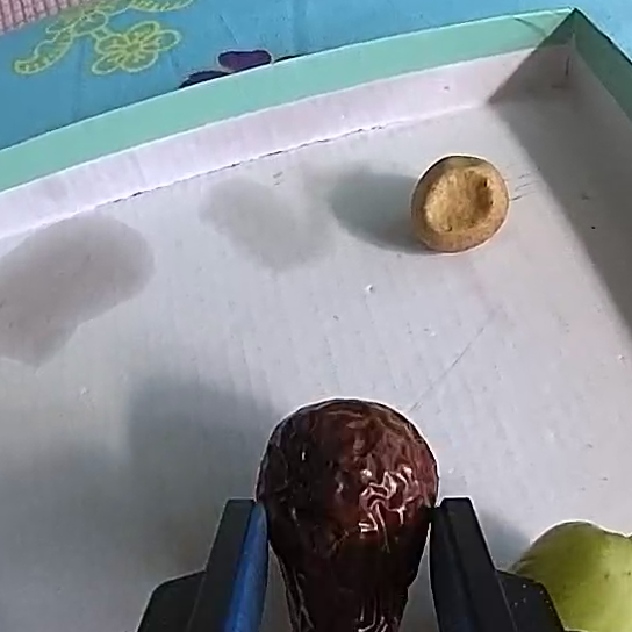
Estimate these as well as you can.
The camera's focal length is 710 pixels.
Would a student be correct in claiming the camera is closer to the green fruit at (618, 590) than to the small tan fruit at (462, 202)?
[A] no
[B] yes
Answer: B
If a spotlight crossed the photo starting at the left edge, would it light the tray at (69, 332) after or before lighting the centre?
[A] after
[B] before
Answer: B
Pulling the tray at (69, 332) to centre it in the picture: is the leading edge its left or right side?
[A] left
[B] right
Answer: B
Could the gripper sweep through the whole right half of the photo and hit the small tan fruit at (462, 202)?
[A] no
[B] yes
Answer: B
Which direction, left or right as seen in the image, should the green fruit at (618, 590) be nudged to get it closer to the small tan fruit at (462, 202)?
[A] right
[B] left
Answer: B
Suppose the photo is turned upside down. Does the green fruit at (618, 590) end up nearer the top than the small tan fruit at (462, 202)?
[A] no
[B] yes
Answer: B
